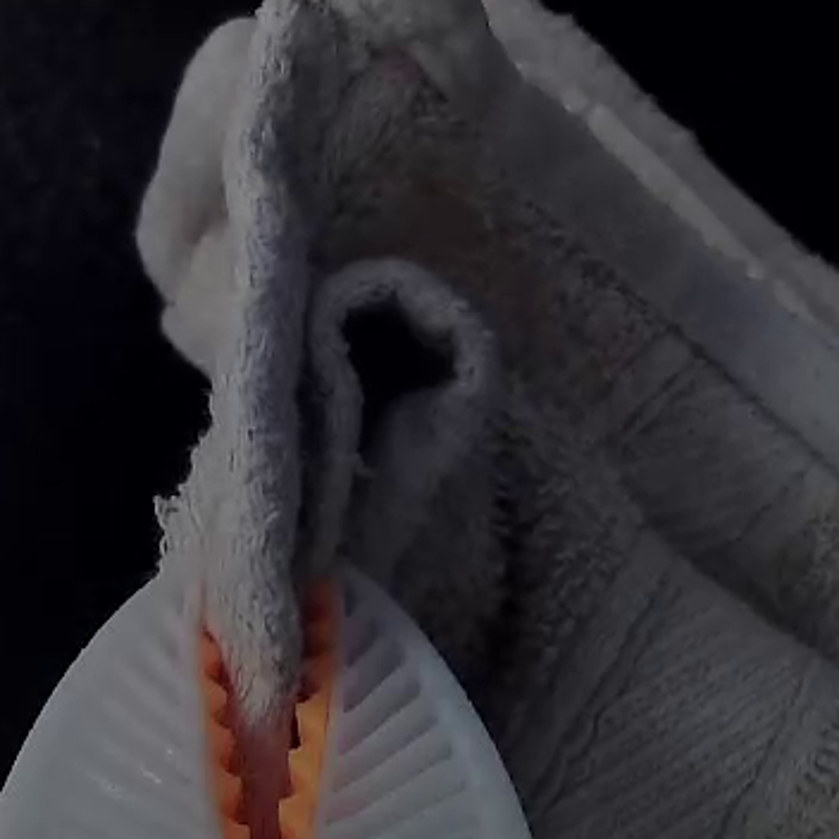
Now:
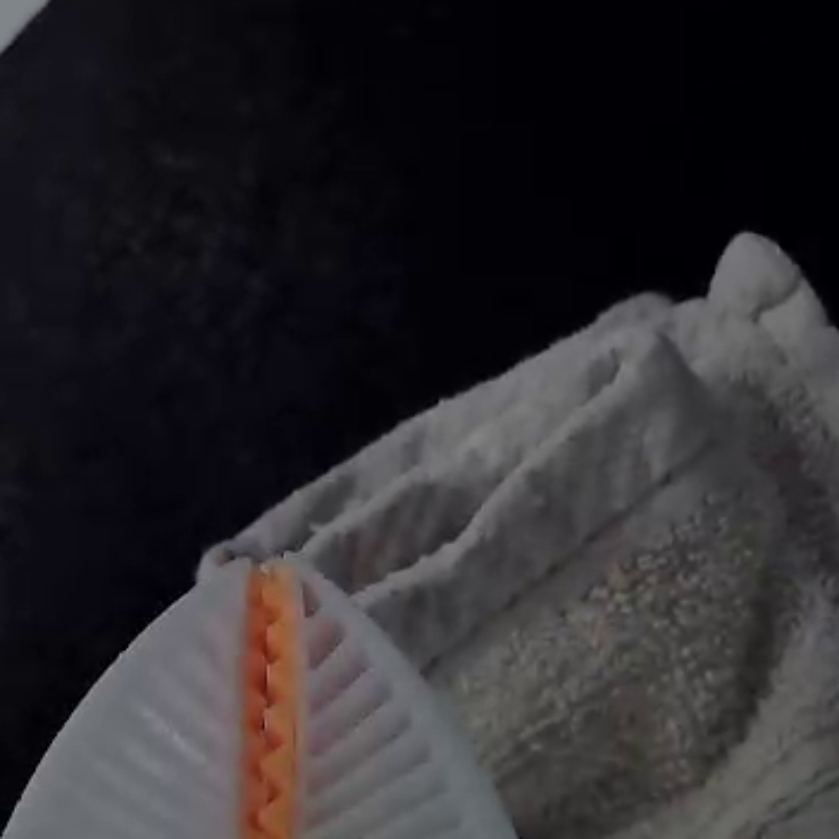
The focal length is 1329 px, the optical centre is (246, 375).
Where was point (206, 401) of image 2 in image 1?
[59, 105]
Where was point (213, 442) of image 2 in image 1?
[69, 138]
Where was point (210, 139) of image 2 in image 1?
out of view
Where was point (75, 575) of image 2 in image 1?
out of view
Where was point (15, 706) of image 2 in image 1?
out of view
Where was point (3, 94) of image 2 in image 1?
out of view
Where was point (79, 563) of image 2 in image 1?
out of view
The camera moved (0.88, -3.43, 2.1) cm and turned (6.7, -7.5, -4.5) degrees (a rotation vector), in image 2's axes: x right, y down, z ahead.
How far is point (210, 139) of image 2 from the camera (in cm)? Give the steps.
In image 1: out of view, so can't triangulate
Depth by eye ≈ 33.3 cm
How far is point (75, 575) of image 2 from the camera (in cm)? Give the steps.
In image 1: out of view, so can't triangulate
Depth by eye ≈ 28.8 cm
